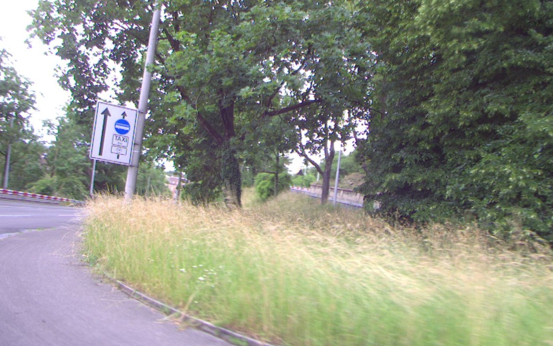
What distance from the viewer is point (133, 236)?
7043 mm

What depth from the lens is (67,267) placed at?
8163 millimetres

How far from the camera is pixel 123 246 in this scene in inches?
293

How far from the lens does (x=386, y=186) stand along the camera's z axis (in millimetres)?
13402

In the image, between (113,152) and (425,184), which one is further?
(113,152)

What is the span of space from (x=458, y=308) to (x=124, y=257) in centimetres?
496

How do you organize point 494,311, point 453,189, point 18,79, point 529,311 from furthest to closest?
point 18,79 → point 453,189 → point 529,311 → point 494,311

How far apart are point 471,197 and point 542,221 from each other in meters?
1.81

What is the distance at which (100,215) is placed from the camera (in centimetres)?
925

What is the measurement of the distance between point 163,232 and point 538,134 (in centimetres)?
811

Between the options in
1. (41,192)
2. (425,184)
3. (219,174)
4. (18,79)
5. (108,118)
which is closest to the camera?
(425,184)

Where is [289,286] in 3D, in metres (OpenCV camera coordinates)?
(0.14, 1.17, 4.71)

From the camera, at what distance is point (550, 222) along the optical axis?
9.55 m

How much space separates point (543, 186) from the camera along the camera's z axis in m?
9.83

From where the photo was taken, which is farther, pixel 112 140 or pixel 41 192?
pixel 41 192

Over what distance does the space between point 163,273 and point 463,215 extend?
8630mm

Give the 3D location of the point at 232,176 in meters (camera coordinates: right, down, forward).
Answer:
(-1.91, 0.17, 19.55)

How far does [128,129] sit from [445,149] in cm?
966

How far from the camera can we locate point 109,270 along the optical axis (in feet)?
25.6

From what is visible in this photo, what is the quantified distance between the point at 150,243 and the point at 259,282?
2.52 metres

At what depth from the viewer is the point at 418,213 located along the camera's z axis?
39.5 ft

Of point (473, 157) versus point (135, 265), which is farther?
point (473, 157)

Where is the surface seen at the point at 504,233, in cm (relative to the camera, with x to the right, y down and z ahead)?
(512, 132, 1002)
